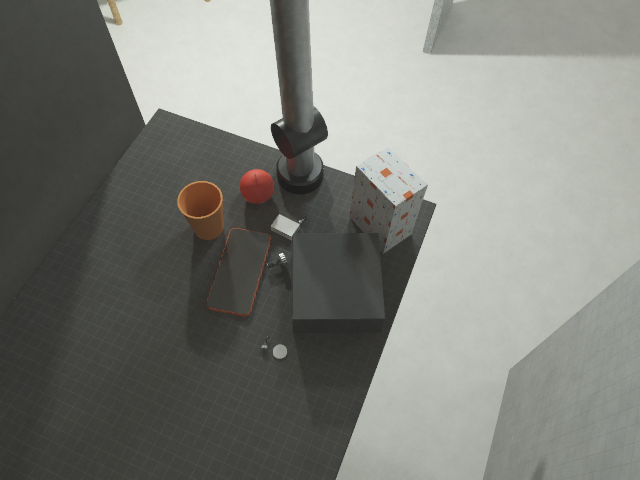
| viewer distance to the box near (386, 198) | 0.825 meters |
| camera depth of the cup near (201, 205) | 0.952 meters |
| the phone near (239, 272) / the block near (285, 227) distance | 0.115 meters |
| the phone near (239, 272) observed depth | 0.918 meters |
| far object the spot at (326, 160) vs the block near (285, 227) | the spot at (326, 160) |
